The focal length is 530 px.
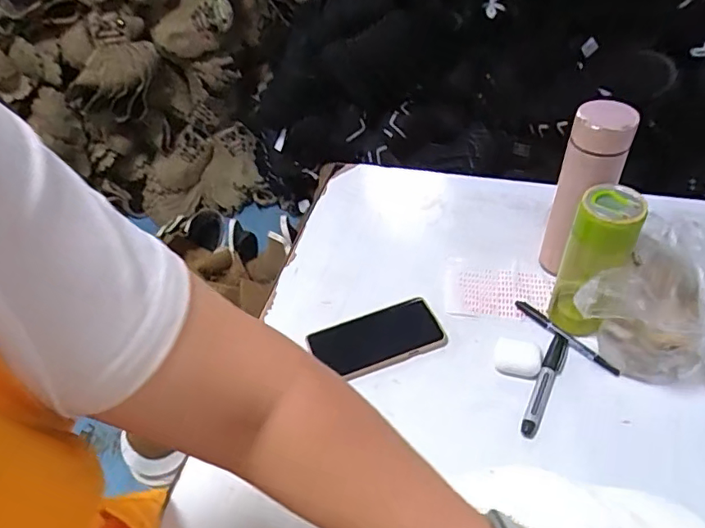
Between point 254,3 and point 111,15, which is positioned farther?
point 254,3

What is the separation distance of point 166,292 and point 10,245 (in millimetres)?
70

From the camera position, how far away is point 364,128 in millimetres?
1785

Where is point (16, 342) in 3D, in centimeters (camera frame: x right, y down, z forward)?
(-13.0, 3.0, 20.6)

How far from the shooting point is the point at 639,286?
55.5 cm

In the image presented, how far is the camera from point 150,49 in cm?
194.0

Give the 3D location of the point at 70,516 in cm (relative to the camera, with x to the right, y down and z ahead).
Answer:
(-12.8, 11.5, 24.1)

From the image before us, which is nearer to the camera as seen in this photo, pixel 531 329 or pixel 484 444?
pixel 484 444

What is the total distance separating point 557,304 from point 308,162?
4.423 feet

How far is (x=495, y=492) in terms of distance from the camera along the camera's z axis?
43.2 centimetres

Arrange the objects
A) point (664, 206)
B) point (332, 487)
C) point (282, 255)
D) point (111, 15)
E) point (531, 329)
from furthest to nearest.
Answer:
1. point (111, 15)
2. point (282, 255)
3. point (664, 206)
4. point (531, 329)
5. point (332, 487)

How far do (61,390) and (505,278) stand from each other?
0.599m

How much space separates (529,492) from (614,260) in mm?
258

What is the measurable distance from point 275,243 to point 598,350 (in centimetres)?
121.2

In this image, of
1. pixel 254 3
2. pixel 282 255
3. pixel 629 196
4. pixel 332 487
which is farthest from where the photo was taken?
pixel 254 3

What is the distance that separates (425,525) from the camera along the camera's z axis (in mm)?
302

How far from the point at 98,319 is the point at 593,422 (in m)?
0.534

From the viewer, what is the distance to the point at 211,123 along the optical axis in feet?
7.075

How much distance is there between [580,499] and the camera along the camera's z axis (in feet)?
1.343

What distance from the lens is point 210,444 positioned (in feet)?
0.954

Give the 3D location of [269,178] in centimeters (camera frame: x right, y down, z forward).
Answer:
(-32.2, -33.3, 205.4)

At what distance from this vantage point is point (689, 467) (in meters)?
0.531

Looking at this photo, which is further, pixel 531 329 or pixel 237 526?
pixel 531 329
